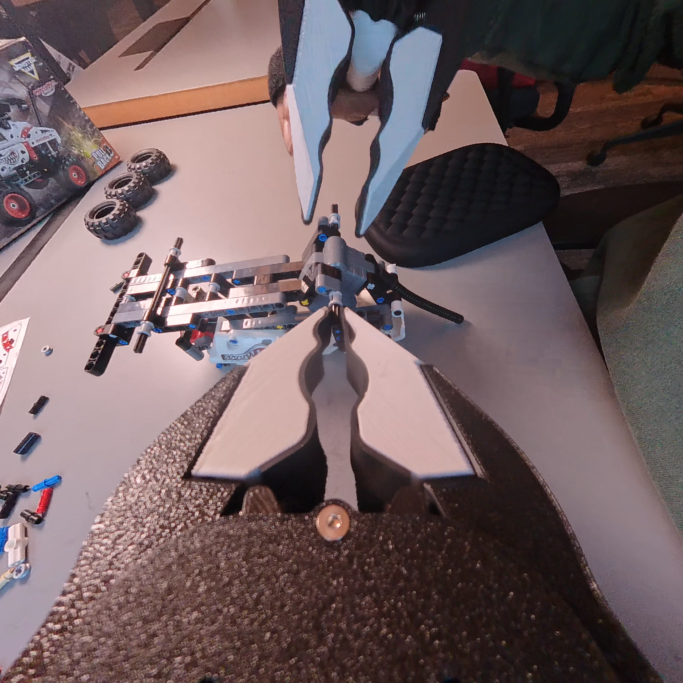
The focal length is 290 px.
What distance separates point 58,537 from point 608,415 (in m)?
0.365

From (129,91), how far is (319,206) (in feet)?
1.652

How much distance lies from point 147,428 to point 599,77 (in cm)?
47.6

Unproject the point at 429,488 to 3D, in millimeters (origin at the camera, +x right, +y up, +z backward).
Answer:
(19, -32, -62)

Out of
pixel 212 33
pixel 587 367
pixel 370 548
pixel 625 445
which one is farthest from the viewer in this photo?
pixel 212 33

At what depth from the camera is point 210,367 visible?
0.791 feet

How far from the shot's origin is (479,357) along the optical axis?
210 millimetres

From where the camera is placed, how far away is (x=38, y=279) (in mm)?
339

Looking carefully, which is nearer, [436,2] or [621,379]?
[436,2]

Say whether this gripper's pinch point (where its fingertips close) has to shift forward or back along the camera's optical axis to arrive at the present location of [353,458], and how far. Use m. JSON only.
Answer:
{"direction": "forward", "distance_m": 0.033}

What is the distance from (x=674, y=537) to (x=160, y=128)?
769 mm

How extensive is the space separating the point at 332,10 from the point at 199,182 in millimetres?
326

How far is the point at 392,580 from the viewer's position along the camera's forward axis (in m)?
0.045

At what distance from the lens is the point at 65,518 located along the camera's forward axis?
197mm

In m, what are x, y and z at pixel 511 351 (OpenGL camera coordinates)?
(0.124, -0.007, -0.209)

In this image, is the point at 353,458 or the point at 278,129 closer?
the point at 353,458

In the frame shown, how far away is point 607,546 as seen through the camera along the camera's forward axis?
14.9cm

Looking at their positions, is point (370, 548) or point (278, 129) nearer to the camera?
point (370, 548)

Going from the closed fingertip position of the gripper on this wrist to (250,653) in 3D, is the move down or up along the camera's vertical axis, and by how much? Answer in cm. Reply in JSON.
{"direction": "down", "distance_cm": 5.6}

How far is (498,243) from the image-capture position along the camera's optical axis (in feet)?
0.856

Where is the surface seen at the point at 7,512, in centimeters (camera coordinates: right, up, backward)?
(-23.6, -12.1, -20.3)

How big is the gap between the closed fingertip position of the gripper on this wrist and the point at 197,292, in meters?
0.110

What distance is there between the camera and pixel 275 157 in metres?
0.396

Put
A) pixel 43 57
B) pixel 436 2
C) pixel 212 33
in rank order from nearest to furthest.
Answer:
1. pixel 436 2
2. pixel 212 33
3. pixel 43 57

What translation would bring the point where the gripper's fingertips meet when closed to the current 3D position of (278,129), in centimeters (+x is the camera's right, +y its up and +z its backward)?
(-9.7, 30.8, -28.3)

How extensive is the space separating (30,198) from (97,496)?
430mm

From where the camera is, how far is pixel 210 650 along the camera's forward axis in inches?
1.52
